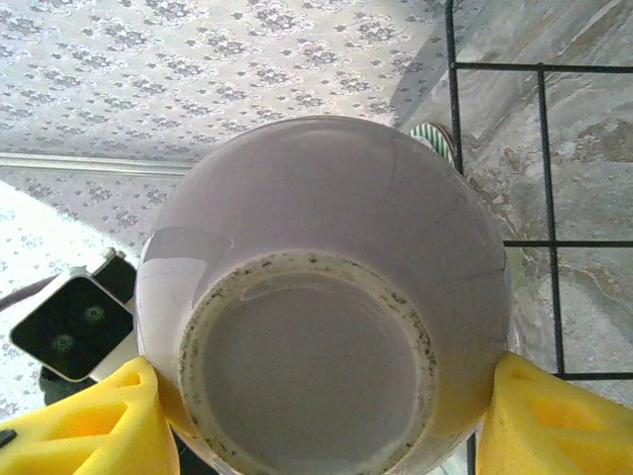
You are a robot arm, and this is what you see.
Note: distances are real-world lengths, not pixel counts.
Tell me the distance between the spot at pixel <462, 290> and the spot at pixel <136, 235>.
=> 93.0 cm.
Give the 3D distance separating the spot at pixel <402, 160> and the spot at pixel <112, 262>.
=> 18.0 cm.
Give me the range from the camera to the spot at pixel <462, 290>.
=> 7.4 cm.
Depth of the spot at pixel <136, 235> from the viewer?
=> 88.9 cm.
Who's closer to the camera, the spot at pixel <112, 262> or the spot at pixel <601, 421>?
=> The spot at pixel <601, 421>.
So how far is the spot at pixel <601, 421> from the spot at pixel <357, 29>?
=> 52.3 cm.
